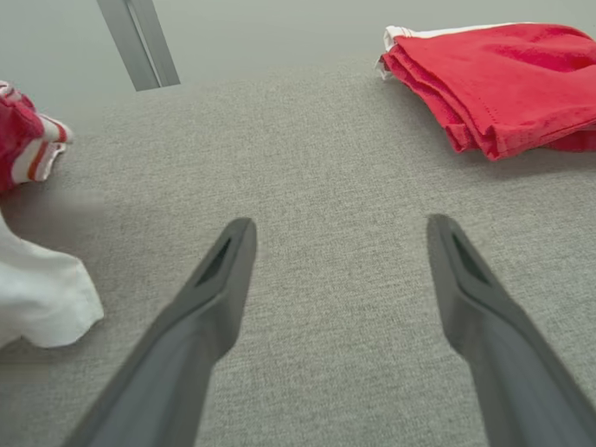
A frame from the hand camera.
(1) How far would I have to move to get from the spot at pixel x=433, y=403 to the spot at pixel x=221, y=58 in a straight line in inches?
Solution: About 25.9 in.
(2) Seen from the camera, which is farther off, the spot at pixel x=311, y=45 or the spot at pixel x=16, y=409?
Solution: The spot at pixel x=311, y=45.
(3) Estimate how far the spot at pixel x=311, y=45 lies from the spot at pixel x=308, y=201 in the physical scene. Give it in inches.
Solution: About 21.0 in.
